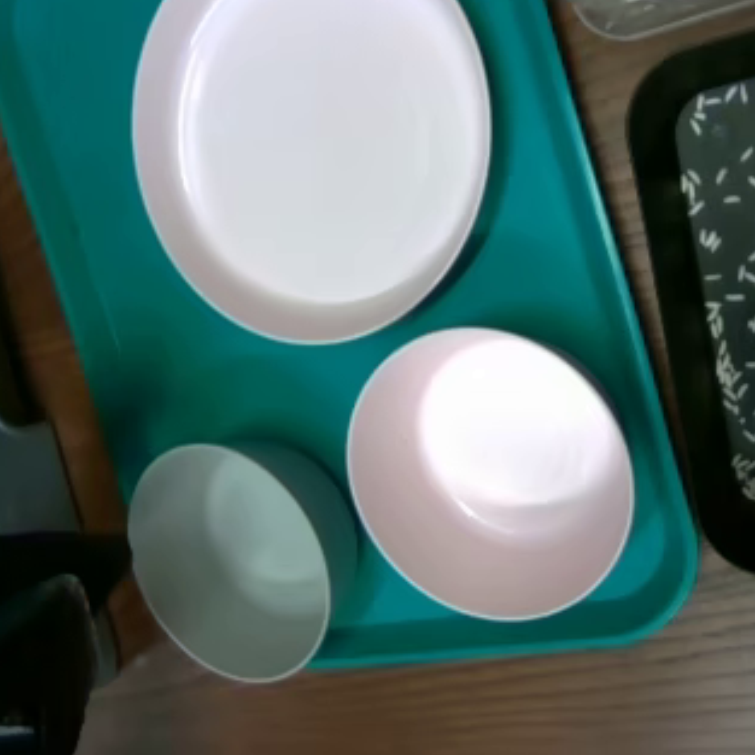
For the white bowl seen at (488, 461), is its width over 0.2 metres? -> No.
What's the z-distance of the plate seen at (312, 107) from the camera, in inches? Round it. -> About 14 inches.
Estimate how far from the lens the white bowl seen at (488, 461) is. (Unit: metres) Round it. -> That's 0.35 metres.
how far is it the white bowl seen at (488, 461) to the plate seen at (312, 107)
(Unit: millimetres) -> Roughly 179 millimetres in a straight line.
